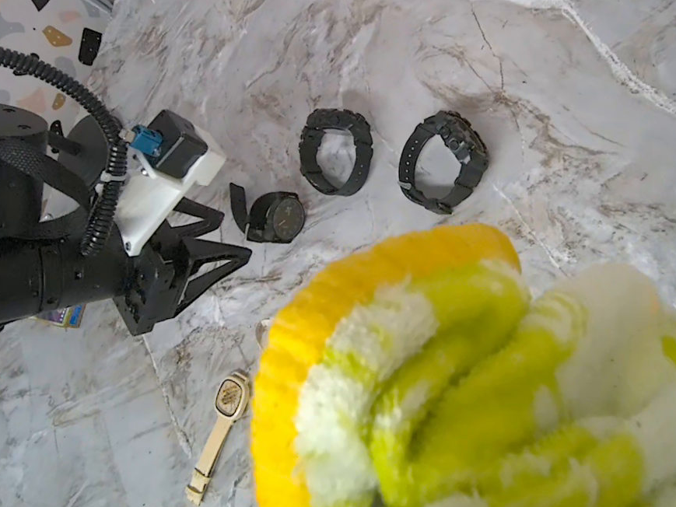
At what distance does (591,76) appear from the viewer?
1.321 ft

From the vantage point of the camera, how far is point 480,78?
461 mm

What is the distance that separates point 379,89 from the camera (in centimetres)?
52.4

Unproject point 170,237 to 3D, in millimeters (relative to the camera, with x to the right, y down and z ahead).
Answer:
(-121, -14, 415)

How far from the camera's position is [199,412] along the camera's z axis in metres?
0.554

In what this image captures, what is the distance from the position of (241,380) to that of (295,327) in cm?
45.1

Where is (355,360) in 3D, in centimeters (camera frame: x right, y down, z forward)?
(0.4, 1.6, 8.7)

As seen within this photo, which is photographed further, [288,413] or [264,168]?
[264,168]

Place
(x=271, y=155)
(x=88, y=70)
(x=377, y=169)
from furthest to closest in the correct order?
(x=88, y=70), (x=271, y=155), (x=377, y=169)

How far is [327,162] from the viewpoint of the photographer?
0.538m

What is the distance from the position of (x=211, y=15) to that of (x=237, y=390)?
0.460 metres

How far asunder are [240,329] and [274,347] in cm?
46.2

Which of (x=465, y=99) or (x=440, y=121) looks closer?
(x=440, y=121)

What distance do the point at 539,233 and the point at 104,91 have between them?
0.662 meters

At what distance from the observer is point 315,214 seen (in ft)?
1.747

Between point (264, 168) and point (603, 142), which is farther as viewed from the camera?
point (264, 168)

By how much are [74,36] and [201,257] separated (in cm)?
63.5

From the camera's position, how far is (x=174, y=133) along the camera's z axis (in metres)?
0.356

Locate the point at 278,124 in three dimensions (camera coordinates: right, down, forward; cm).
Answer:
(-6.2, -13.7, 58.9)

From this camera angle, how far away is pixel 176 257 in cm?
40.9

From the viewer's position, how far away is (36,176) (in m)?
0.331

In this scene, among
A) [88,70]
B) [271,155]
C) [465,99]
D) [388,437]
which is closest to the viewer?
[388,437]

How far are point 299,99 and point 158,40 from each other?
29.6cm
